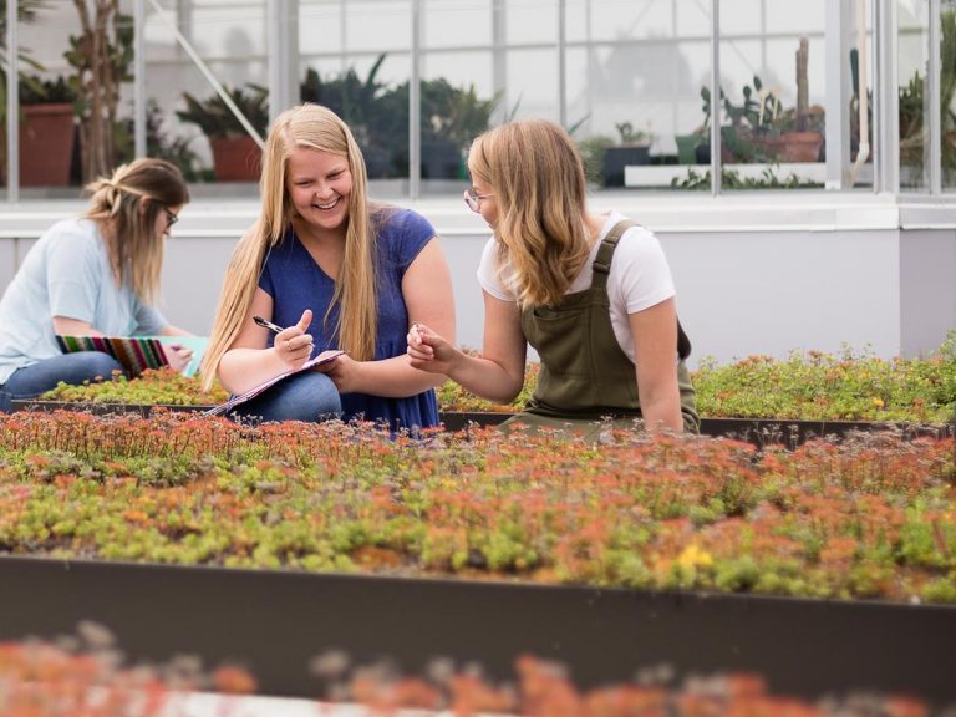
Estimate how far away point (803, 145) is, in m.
9.62
